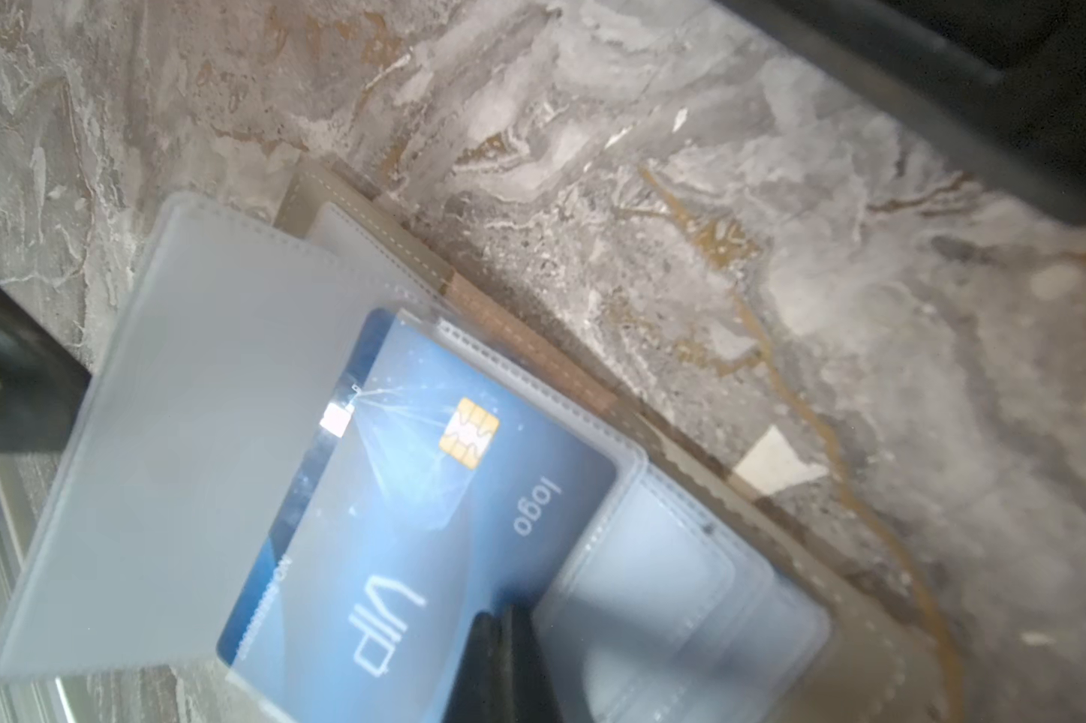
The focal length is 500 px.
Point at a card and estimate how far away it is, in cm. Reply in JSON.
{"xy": [446, 491], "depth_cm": 9.7}
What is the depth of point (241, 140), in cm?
15.6
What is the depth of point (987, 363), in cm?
7.2
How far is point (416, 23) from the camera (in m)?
0.125
